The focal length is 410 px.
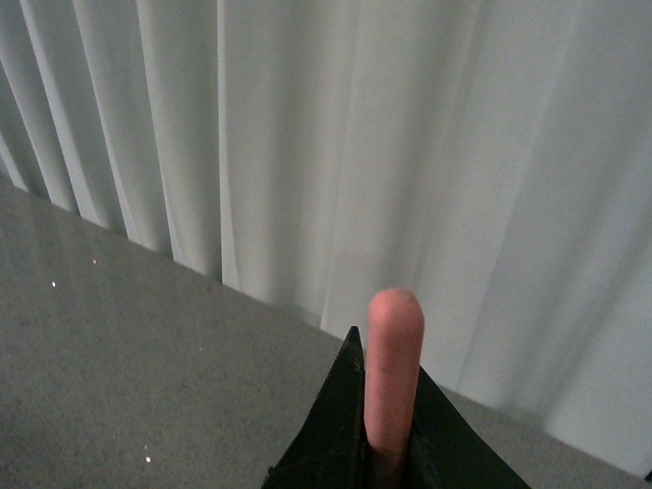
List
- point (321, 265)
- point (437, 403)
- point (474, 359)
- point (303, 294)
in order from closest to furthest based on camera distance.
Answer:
1. point (437, 403)
2. point (474, 359)
3. point (321, 265)
4. point (303, 294)

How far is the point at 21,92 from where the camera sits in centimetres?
74.6

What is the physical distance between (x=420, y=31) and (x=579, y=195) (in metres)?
0.223

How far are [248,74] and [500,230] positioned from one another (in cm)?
34.9

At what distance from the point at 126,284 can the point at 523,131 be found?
63.9 cm

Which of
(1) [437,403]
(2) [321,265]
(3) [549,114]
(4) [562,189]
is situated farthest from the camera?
(2) [321,265]

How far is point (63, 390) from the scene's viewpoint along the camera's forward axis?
511 millimetres

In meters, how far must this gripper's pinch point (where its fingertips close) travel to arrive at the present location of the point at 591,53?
0.363

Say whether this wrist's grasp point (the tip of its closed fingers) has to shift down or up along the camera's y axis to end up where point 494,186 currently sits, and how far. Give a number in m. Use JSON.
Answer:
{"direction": "up", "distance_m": 0.087}

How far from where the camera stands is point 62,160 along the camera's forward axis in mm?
811

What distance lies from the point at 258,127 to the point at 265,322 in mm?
299

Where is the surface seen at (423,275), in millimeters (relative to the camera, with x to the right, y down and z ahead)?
(129, 34, 543)

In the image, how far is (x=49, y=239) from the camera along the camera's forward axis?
2.594 ft

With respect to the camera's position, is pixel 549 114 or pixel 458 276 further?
pixel 458 276

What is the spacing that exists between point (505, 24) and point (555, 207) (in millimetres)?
177

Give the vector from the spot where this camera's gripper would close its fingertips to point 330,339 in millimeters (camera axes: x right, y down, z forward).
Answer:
(-2, 117, 529)

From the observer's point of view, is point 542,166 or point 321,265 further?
point 321,265

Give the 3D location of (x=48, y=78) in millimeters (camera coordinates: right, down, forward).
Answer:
(-466, -287, 673)

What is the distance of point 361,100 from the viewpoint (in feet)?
1.469

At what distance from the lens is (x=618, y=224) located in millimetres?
409

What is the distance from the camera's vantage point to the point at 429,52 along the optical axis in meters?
0.403

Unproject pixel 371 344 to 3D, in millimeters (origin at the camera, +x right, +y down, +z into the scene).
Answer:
(7, 16, 67)

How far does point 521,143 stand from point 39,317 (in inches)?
27.47

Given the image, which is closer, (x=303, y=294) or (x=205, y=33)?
(x=205, y=33)

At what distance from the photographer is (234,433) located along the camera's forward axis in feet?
1.576

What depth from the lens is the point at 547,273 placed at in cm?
43.8

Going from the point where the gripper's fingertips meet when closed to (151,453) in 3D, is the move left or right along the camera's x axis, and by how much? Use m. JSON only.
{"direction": "left", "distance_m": 0.204}
